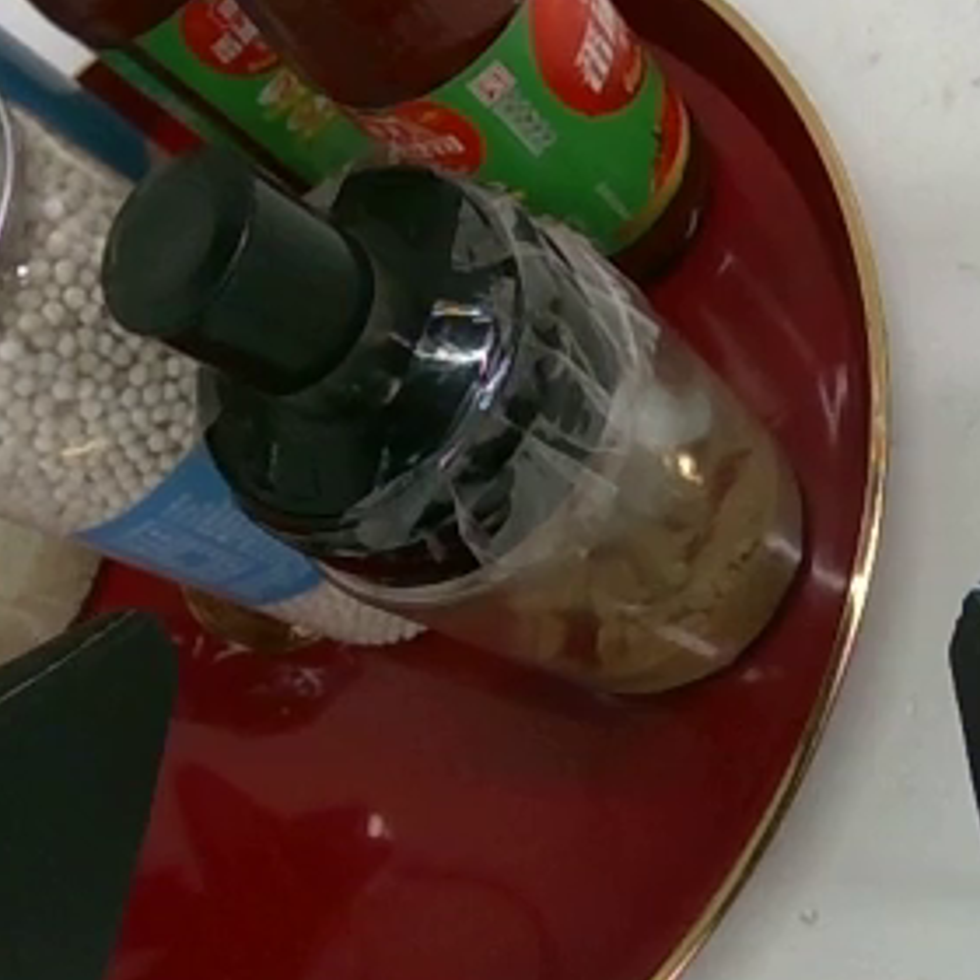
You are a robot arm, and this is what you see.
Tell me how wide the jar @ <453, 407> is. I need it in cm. 5.9
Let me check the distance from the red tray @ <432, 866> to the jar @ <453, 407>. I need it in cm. 13.7
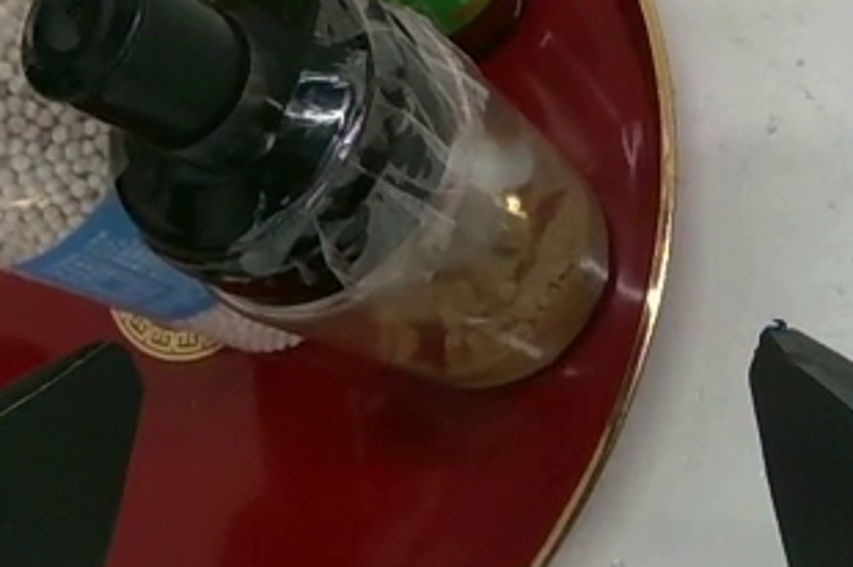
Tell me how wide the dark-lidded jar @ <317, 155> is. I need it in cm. 5.8
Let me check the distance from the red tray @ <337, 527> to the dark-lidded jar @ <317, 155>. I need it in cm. 13.4
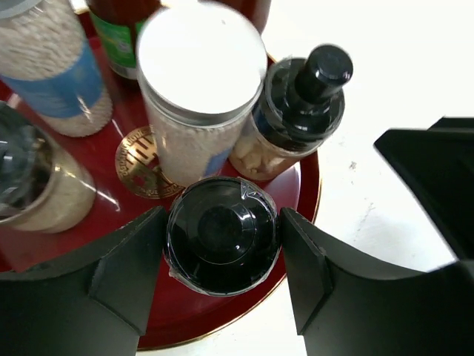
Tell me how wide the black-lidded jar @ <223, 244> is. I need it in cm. 5.2
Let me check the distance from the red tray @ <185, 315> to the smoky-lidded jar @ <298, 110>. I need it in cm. 18.4
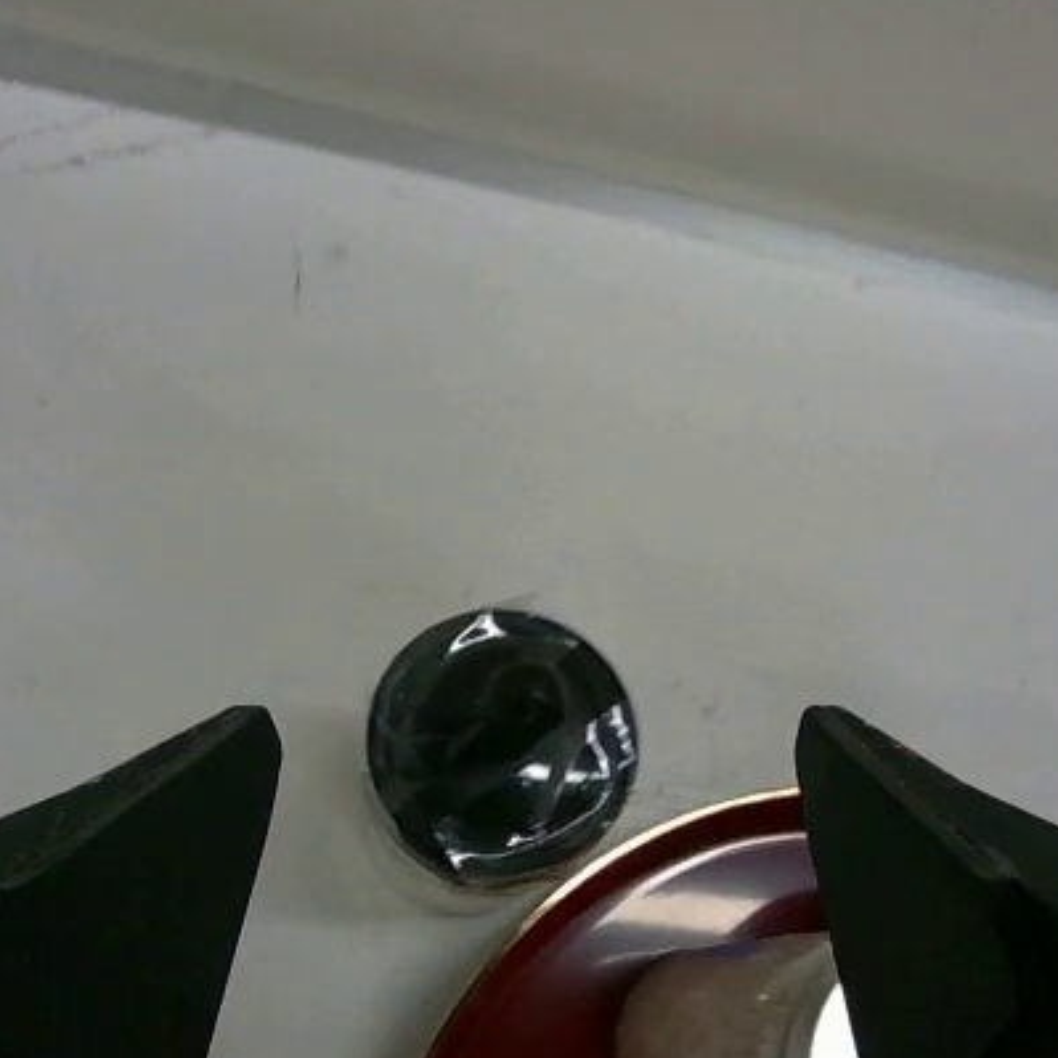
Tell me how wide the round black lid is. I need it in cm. 6.0
